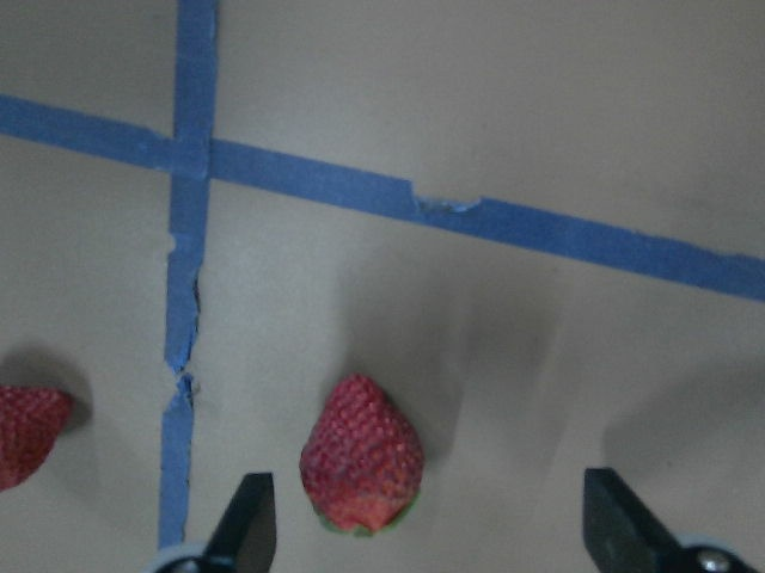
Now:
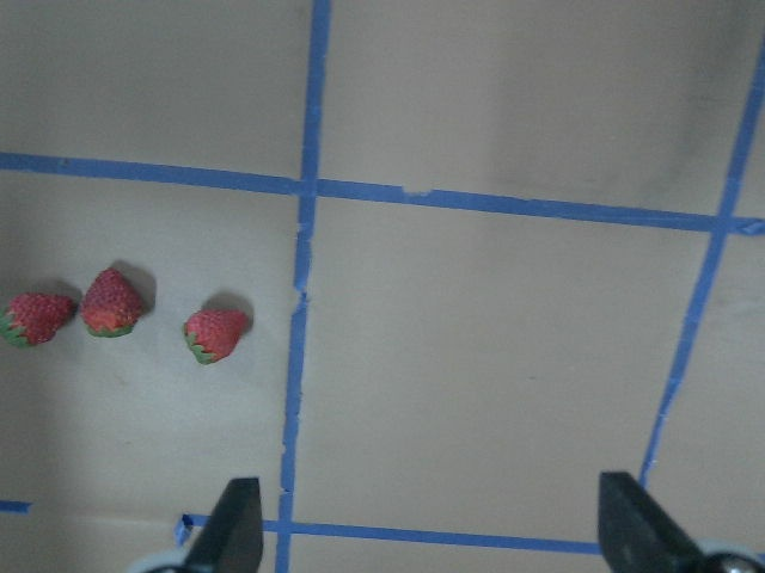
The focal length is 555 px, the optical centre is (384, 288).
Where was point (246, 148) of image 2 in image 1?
[56, 47]
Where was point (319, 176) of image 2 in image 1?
[221, 132]
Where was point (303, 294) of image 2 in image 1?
[184, 379]
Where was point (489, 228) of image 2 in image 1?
[614, 308]
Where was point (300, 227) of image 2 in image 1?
[179, 243]
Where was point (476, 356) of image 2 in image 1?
[532, 550]
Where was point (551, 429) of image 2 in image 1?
out of view
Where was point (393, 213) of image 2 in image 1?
[389, 240]
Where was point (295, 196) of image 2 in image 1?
[168, 173]
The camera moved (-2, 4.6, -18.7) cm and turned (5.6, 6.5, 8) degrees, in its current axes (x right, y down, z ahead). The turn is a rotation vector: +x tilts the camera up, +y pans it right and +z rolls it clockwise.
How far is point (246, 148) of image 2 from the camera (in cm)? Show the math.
In image 1: (56, 47)
Lens distortion: small
With the camera's turn undone = (56, 47) rotated by (-5.6, -6.5, -8) degrees = (-51, 146)
Parallax in x = -51 − 246 = -297 px
Pixels from centre = -51 − 384 = -435 px
Depth = (focal length × move right − pixels from centre × move ahead) / parallax = (555 × (-2) − (-435) × (-18.7)) / (-297) = (-1110 − 8134.5) / (-297) = -9244.5 / (-297) = 31.1 cm
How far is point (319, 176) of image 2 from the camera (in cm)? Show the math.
In image 1: (221, 132)
Lens distortion: small
With the camera's turn undone = (221, 132) rotated by (-5.6, -6.5, -8) degrees = (137, 213)
Parallax in x = 137 − 319 = -182 px
Pixels from centre = 137 − 384 = -247 px
Depth = (focal length × move right − pixels from centre × move ahead) / parallax = (555 × (-2) − (-247) × (-18.7)) / (-182) = (-1110 − 4618.9) / (-182) = -5728.9 / (-182) = 31.5 cm
